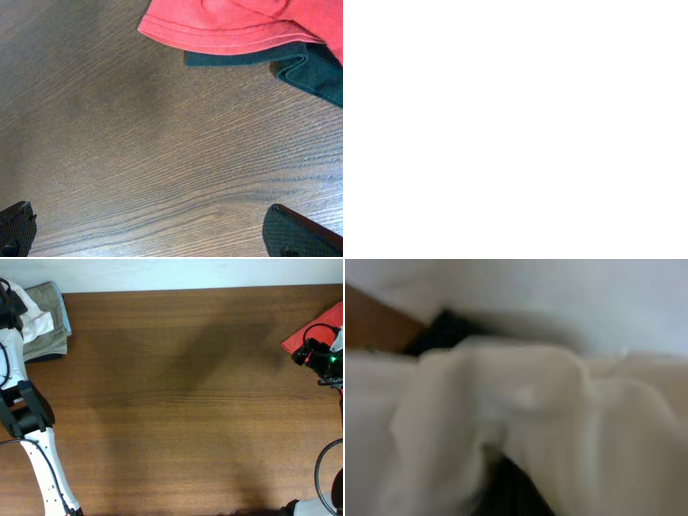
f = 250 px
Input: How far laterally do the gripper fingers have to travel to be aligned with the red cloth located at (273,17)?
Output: Estimate: 0.096 metres right.
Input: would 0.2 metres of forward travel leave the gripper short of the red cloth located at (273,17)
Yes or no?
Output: No
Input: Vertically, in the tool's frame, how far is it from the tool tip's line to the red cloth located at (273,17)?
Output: Nudge it 0.069 metres up.
